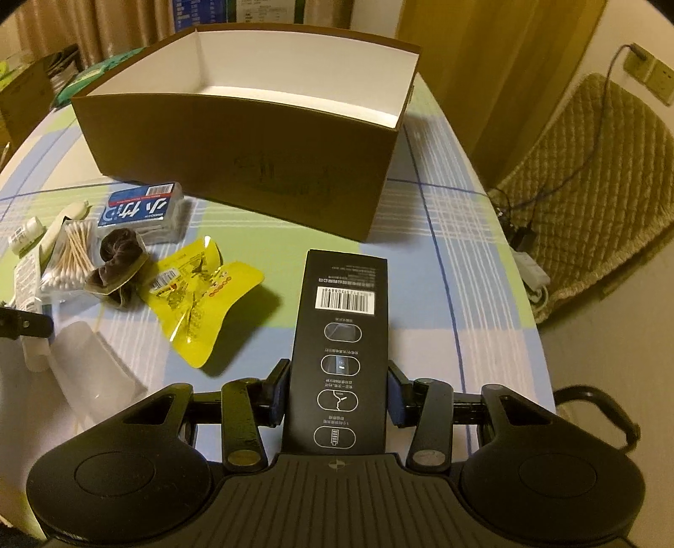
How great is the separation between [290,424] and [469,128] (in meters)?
0.872

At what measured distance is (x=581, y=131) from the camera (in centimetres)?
49.1

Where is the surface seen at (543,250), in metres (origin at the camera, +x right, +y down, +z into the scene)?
(0.519, -0.103, 0.662)

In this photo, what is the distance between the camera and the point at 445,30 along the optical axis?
0.478 meters

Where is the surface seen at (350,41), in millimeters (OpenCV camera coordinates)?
(18, -316, 306)

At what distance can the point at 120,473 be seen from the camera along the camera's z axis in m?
0.043

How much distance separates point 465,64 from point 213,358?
0.776 meters

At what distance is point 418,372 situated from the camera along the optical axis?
22.0 cm

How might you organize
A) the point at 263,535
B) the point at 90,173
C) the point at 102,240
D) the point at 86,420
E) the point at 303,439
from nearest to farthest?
1. the point at 263,535
2. the point at 303,439
3. the point at 86,420
4. the point at 102,240
5. the point at 90,173

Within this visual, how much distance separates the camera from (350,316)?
0.406 ft

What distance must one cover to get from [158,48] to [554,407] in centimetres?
60.1

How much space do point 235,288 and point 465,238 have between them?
0.222 meters

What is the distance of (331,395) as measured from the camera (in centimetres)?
10.9

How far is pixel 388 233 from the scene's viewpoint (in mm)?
285

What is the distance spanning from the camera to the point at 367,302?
127mm

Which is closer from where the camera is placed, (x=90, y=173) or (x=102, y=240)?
(x=102, y=240)

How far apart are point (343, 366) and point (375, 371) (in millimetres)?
12

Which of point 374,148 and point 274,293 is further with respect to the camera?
point 274,293

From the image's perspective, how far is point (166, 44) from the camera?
0.282 m

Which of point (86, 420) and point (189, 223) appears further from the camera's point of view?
point (189, 223)

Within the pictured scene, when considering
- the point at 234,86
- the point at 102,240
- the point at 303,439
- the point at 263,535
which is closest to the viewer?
the point at 263,535

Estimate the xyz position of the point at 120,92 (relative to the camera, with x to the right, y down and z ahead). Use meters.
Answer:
(-0.261, -0.241, 0.256)

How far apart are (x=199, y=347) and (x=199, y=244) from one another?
0.344 feet
